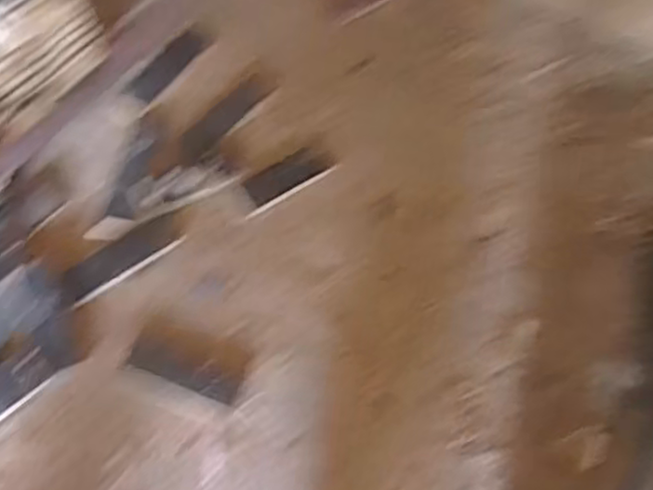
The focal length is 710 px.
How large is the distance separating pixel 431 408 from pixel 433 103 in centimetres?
45.2

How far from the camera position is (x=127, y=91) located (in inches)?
40.82

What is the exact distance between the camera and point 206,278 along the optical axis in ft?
3.007

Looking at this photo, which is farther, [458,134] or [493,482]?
[458,134]

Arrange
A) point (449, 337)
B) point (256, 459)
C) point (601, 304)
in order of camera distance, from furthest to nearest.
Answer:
point (601, 304) > point (449, 337) > point (256, 459)

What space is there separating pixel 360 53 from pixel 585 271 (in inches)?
18.40

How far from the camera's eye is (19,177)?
922mm

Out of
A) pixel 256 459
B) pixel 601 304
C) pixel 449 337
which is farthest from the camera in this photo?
pixel 601 304

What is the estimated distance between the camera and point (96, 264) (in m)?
0.912

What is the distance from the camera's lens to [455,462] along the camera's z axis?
2.787 feet

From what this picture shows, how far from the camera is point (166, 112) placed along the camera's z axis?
1004mm

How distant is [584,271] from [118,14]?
744mm

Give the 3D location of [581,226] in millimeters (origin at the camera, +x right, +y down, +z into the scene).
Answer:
(357, -30, 1030)

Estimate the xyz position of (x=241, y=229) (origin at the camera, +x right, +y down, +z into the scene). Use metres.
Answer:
(-0.114, -0.023, 0.942)

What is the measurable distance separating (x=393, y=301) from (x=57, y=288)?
422 mm

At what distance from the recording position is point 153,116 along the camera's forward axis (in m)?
1.001

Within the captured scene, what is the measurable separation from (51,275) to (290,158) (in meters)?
0.360

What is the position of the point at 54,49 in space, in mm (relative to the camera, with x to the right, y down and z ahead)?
(-314, -226, 790)

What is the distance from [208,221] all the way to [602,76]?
62.2cm

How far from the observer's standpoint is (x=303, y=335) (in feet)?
2.917

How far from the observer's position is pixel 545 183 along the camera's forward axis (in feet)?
3.368

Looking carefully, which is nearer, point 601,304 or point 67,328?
point 67,328

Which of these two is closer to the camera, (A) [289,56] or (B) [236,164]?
(B) [236,164]
